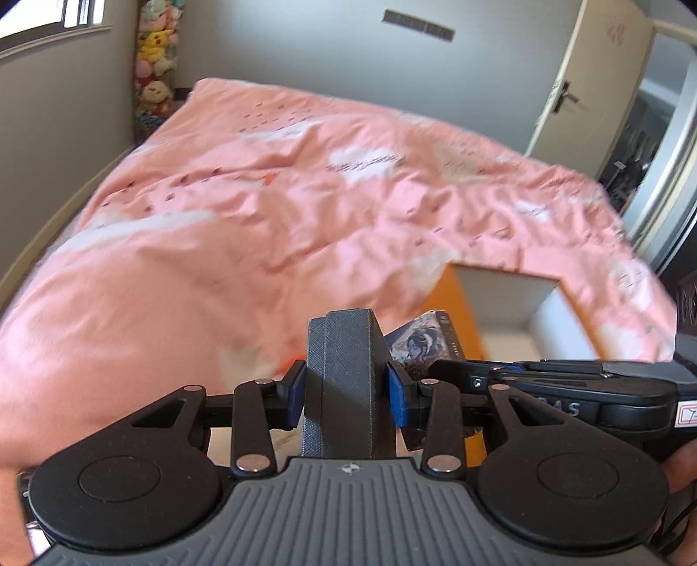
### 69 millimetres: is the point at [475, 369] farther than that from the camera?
yep

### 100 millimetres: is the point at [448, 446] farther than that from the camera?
nope

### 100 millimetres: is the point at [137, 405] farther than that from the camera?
yep

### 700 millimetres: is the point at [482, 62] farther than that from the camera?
yep

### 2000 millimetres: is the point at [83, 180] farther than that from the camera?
nope

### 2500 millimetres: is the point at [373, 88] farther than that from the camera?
nope

